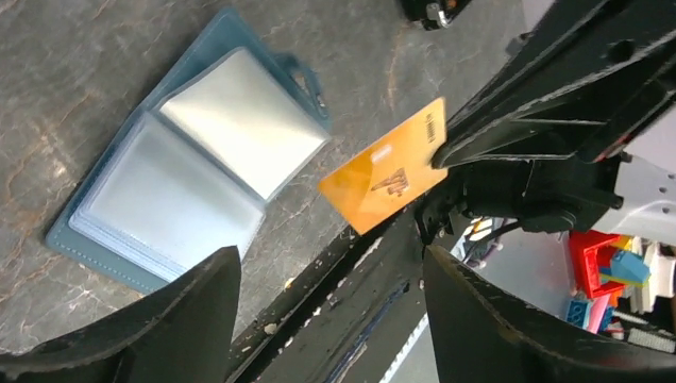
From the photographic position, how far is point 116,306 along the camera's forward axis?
244 millimetres

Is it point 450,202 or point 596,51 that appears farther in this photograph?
point 450,202

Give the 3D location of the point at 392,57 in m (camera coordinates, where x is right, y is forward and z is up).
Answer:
(0.049, 0.413, 0.119)

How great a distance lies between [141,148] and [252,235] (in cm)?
8.8

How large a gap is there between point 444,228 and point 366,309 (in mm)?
128

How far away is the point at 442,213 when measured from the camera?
1.549 feet

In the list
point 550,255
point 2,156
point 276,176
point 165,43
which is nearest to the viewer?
point 2,156

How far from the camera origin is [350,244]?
0.39 meters

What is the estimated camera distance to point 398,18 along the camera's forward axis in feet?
1.36

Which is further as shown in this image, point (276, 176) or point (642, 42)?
point (276, 176)

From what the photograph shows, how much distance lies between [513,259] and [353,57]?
1.334 ft

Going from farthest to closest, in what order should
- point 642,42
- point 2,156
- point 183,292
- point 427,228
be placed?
point 427,228 > point 2,156 > point 642,42 > point 183,292

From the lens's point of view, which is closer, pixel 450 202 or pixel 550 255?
pixel 450 202

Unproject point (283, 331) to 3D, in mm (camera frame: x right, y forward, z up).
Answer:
(-41, 342, -105)

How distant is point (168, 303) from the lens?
0.09 metres

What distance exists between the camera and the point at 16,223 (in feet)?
0.68

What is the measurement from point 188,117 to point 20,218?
9.4cm

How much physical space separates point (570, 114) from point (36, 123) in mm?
244

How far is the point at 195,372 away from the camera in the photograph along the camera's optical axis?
98 millimetres

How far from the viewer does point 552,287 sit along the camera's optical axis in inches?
30.02

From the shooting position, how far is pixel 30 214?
213 millimetres

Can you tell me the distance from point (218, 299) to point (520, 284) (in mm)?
628

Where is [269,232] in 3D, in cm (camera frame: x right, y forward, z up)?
(-4.7, 31.9, -2.8)
